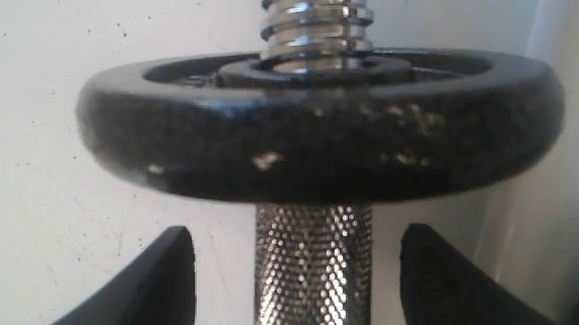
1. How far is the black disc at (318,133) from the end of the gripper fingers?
6.9 centimetres.
